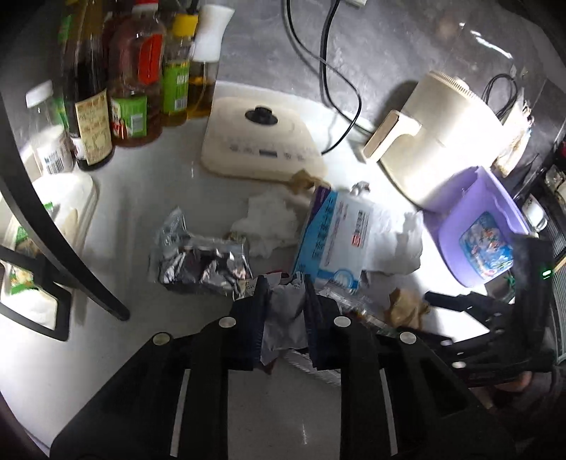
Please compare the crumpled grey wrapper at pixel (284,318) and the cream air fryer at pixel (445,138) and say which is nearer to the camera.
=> crumpled grey wrapper
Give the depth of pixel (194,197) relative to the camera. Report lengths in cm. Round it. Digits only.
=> 22
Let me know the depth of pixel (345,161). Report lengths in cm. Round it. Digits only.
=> 38
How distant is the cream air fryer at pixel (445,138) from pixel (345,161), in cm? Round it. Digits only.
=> 20
